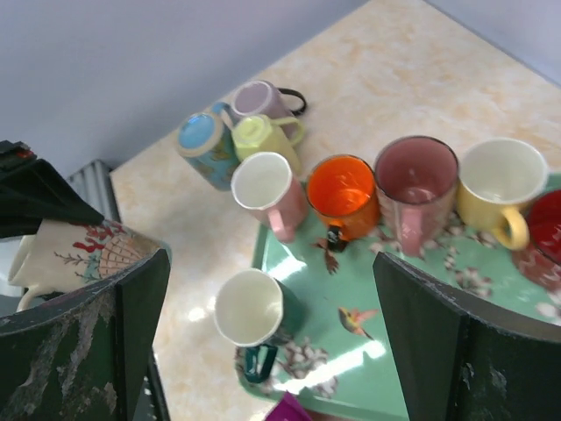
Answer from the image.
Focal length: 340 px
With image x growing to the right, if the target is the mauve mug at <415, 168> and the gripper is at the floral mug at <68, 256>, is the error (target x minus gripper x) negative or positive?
Positive
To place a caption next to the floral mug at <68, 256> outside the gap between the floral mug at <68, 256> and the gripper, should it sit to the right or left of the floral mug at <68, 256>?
Left
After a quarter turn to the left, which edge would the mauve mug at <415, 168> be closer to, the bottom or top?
Top
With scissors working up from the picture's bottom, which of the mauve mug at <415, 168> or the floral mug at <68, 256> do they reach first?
The floral mug
